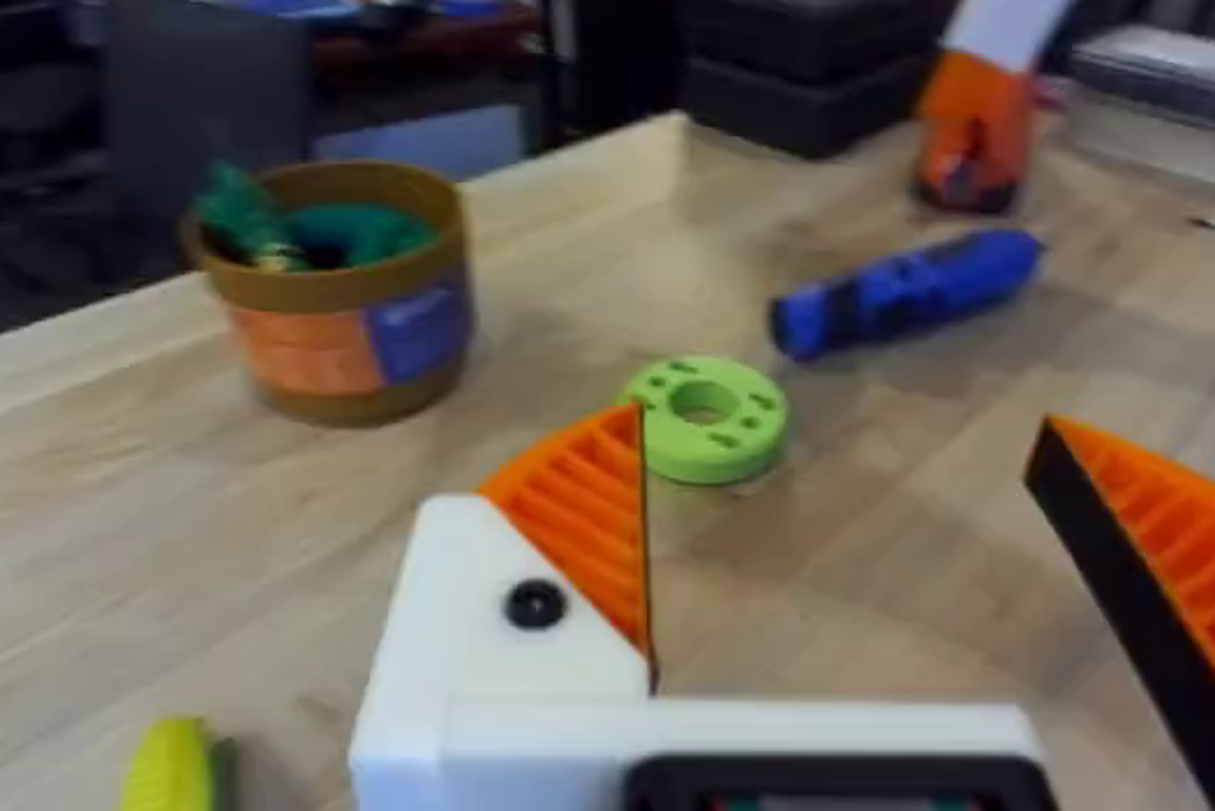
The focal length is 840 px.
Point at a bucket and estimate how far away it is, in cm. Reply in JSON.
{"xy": [352, 333], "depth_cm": 40.9}
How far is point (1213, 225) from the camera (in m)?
0.66
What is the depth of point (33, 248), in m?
1.88
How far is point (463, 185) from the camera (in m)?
0.70
